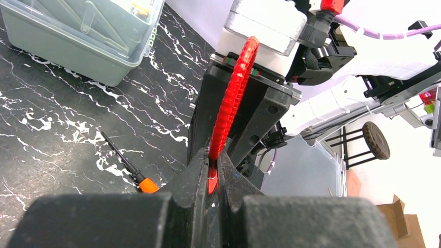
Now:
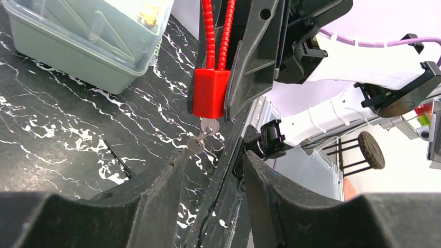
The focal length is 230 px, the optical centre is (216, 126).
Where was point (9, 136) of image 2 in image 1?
[6, 129]
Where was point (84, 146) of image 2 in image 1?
[82, 138]
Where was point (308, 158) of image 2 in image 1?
[309, 148]
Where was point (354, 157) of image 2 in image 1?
[359, 147]
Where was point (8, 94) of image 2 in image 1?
[4, 87]
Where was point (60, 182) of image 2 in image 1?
[58, 173]
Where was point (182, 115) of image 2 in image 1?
[180, 106]
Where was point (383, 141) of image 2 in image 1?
[388, 131]
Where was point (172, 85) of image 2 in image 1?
[170, 77]
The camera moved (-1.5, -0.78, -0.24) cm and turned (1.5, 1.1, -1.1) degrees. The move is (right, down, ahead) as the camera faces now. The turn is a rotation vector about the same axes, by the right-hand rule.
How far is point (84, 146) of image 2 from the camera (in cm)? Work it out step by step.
Same point in image 1: (82, 138)
Lens distortion: small
Without the rotation = (82, 138) rotated by (-1.5, -1.1, 1.1) degrees = (76, 142)
Parallax in x = 76 - 84 = -8 px, too small to triangulate
Estimated depth ≈ 40.3 cm
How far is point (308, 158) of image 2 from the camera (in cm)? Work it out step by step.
Same point in image 1: (309, 148)
Lens distortion: small
Without the rotation = (309, 148) rotated by (-1.5, -1.1, 1.1) degrees = (304, 156)
Parallax in x = 304 - 308 = -4 px, too small to triangulate
Estimated depth ≈ 90.8 cm
